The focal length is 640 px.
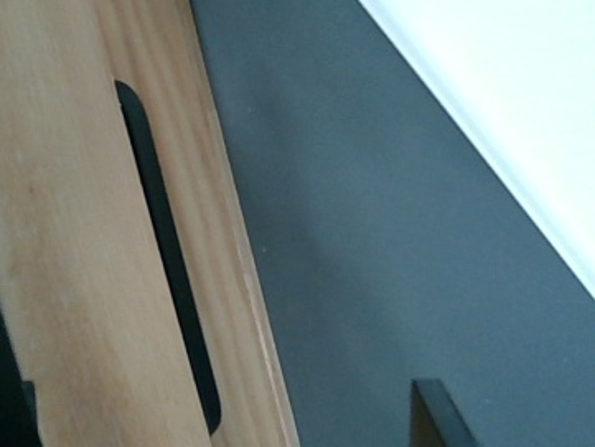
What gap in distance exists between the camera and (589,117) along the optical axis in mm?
311

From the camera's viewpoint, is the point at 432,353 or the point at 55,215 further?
the point at 432,353

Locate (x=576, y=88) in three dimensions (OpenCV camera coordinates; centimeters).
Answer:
(13.4, -6.5, 31.0)

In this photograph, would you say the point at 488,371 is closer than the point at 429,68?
No

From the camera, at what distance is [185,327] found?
273 mm

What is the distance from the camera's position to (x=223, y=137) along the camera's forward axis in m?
0.389

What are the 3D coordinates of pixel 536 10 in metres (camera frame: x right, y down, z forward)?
(0.115, -0.102, 0.305)

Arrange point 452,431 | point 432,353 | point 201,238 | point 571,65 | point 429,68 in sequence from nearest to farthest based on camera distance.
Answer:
point 452,431 → point 571,65 → point 429,68 → point 201,238 → point 432,353

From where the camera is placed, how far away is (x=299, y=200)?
0.383 meters

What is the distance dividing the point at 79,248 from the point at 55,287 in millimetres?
17

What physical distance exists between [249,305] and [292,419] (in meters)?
0.089

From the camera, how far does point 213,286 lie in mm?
358

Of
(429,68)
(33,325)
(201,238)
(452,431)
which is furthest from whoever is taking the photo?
(201,238)

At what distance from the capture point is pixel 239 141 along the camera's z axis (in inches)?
15.18

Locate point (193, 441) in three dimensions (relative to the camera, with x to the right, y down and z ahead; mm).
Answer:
(-38, 78, 233)

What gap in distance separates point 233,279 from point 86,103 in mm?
187

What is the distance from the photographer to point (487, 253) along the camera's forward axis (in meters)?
0.352

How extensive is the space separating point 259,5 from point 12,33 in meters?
0.191

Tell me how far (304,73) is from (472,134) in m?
0.098

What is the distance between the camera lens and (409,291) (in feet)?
1.230

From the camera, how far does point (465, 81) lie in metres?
0.326

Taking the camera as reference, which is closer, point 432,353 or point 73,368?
point 73,368

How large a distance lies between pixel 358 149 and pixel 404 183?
3.2cm
